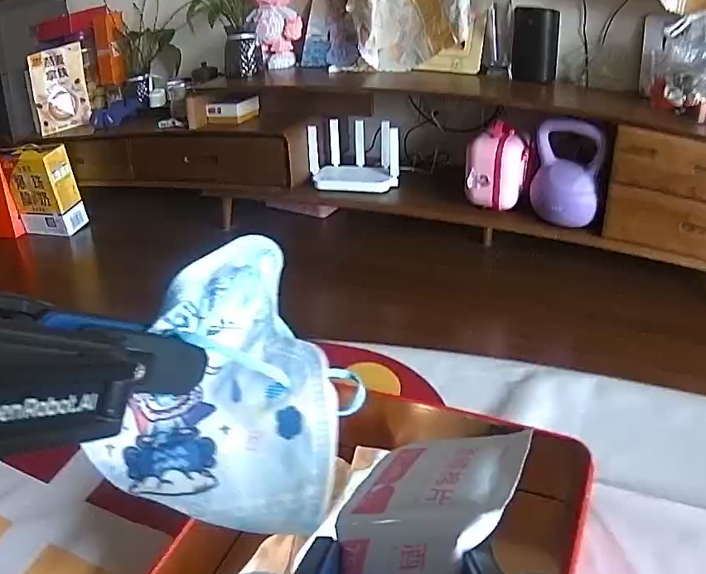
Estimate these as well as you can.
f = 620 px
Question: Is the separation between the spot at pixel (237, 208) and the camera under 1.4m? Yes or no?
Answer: No

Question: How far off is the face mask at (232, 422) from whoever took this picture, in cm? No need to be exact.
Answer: Approx. 18cm

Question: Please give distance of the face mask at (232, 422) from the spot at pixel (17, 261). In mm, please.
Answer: Approx. 2077mm

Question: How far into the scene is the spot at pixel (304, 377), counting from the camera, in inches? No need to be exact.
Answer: Approx. 8in

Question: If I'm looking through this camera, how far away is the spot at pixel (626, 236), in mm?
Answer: Approx. 1396mm

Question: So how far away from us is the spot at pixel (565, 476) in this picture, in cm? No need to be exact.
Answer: Approx. 32cm

